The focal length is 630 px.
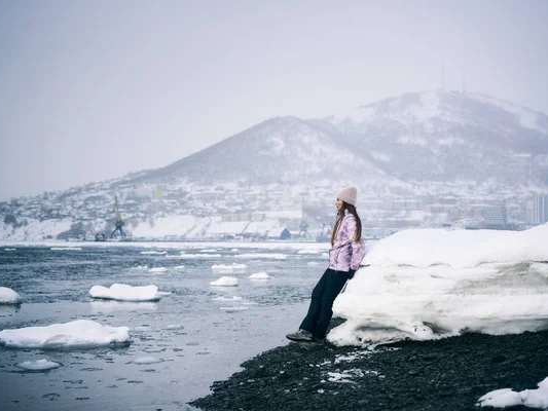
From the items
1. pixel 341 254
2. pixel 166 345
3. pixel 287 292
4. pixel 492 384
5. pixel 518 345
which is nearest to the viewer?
pixel 492 384

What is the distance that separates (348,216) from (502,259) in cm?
242

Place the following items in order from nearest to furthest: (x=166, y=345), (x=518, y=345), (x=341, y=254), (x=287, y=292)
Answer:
(x=518, y=345), (x=341, y=254), (x=166, y=345), (x=287, y=292)

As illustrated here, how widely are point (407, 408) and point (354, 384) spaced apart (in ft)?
4.01

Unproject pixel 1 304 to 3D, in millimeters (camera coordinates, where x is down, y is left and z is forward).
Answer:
(3056, 8386, 19157)

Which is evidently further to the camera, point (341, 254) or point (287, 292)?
point (287, 292)

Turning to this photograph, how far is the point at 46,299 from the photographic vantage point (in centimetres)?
2129

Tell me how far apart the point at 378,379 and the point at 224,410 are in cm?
198

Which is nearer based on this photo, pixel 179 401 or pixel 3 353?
pixel 179 401

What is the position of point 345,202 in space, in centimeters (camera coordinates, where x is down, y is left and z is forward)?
(-4, -118, 1036)

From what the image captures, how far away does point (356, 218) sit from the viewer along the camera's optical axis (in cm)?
1010

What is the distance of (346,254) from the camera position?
10235mm

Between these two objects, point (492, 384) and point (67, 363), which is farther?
point (67, 363)

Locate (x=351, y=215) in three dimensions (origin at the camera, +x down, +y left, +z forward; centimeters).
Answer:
(16, -125, 1024)

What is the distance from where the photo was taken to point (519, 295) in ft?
30.3

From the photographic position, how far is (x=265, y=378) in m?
8.77

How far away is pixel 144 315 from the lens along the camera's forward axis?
16.9m

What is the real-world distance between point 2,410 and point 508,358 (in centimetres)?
641

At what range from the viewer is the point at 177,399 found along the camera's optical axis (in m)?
8.33

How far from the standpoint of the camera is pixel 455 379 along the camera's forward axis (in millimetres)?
7483

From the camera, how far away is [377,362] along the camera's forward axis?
29.0 ft

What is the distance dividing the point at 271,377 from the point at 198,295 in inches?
580

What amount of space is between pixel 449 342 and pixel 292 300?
12.2 metres
